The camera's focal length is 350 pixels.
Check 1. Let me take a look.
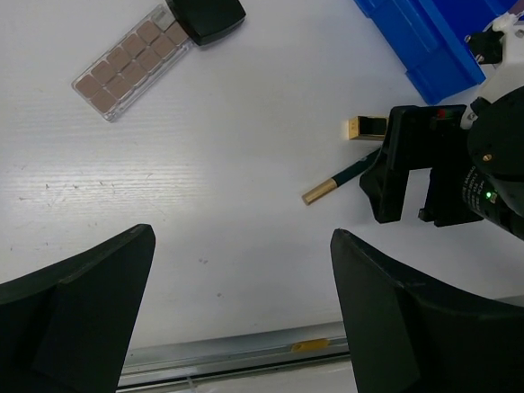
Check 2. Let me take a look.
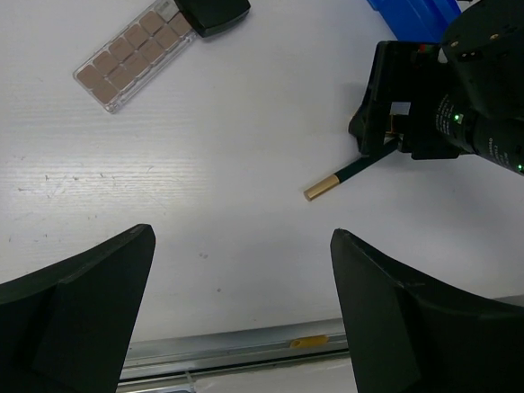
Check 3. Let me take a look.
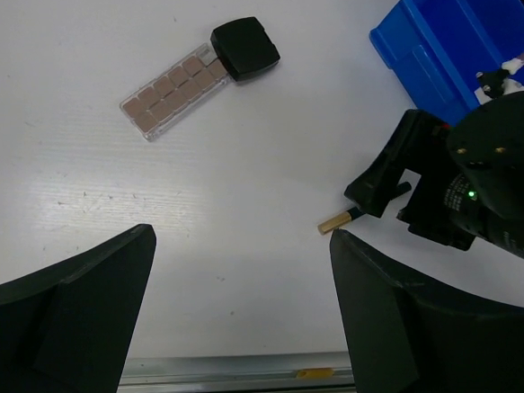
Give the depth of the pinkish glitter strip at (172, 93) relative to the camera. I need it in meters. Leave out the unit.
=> 0.394
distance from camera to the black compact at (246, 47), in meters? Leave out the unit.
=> 0.404
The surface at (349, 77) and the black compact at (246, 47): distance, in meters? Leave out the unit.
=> 0.141
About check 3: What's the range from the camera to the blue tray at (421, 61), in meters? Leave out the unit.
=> 0.410
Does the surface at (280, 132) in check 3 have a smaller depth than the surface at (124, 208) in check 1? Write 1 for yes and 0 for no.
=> 0
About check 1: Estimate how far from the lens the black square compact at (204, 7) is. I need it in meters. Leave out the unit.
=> 0.357
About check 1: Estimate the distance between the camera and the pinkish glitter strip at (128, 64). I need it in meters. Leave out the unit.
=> 0.355
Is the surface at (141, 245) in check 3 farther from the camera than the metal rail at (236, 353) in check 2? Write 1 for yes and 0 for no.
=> 0
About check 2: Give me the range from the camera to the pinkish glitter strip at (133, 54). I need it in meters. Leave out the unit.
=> 0.349
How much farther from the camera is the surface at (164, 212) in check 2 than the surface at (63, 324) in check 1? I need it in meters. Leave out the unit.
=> 0.279
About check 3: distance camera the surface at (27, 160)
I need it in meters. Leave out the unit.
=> 0.364
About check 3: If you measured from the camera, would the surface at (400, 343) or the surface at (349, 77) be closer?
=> surface at (400, 343)
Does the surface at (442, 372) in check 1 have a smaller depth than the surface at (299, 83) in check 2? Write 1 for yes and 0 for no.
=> 1
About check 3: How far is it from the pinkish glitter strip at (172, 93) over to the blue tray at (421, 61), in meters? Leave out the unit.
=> 0.288
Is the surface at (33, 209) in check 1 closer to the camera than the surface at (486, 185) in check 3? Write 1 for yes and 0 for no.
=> 0
